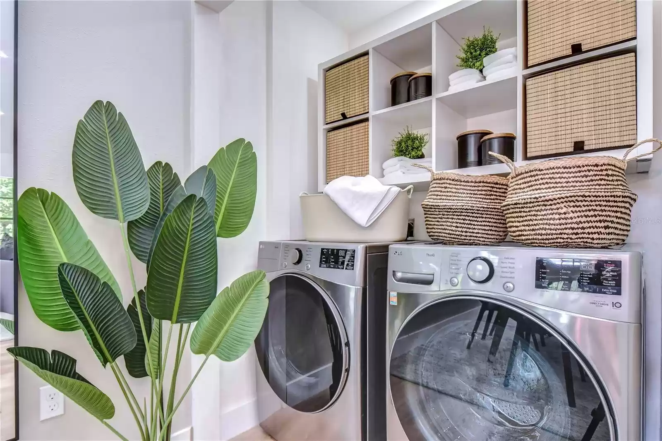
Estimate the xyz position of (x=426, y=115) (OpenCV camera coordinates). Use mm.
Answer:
(497, -544, 1854)

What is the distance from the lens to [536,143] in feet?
4.41

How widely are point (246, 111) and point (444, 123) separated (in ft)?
3.36

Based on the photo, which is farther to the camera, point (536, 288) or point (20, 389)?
point (20, 389)

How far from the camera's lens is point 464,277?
1.09 metres

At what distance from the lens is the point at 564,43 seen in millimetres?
1284

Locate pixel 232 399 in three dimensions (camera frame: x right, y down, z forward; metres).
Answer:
(-0.49, 0.90, 1.80)

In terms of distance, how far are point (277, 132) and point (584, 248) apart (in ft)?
4.97

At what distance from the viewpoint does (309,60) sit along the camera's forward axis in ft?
7.25

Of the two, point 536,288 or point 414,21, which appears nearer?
point 536,288

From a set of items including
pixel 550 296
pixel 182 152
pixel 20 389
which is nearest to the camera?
pixel 550 296

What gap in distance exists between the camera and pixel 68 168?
4.29ft

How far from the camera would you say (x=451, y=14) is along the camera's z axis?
159cm

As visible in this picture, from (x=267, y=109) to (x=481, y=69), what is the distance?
3.65 ft

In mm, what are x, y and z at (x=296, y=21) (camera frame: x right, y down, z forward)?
(-208, -1181, 2123)

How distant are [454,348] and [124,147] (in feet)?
4.05

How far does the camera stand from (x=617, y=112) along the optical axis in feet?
3.87

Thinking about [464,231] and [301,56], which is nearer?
[464,231]

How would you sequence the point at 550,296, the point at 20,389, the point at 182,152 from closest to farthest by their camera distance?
the point at 550,296, the point at 20,389, the point at 182,152

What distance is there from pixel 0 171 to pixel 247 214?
78 cm

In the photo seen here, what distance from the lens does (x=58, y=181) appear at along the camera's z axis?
1.29 meters

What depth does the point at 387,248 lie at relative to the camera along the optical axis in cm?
150

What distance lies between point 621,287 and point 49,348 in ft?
5.73
